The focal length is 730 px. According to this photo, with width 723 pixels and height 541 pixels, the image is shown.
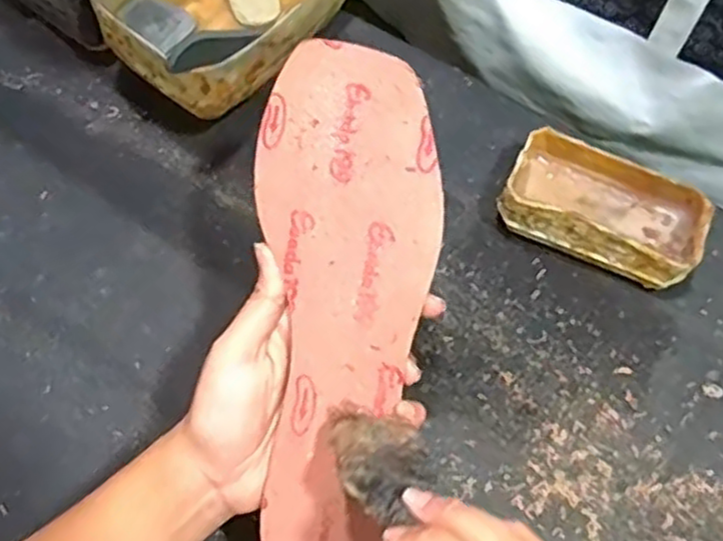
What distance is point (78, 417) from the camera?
1.453ft

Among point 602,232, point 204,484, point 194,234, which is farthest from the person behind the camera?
point 194,234

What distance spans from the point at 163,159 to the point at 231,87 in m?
0.096

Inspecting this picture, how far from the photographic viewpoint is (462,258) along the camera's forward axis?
513 millimetres

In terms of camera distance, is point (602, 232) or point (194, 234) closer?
point (602, 232)

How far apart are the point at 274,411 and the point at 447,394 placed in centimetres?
15.9

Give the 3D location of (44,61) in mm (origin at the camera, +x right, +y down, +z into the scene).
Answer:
(-257, -169, 582)

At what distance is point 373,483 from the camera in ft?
0.943

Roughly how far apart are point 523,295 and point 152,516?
278mm

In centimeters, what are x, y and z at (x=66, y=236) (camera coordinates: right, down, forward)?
(-19.8, -2.3, 49.3)

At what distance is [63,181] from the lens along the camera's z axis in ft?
1.693

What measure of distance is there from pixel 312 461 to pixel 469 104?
12.27 inches

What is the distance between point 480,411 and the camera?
0.468 metres

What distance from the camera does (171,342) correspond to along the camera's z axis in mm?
459

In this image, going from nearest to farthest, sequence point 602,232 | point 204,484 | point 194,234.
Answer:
point 204,484 → point 602,232 → point 194,234

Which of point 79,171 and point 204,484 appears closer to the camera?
point 204,484

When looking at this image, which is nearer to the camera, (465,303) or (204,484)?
(204,484)

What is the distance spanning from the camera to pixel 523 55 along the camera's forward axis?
2.289 feet

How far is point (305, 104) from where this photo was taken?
1.143 ft

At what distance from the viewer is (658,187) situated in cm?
50.2

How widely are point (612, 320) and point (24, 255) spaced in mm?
392

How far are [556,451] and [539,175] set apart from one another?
0.183 meters

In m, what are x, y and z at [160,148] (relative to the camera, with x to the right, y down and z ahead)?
(-0.155, -0.094, 0.561)
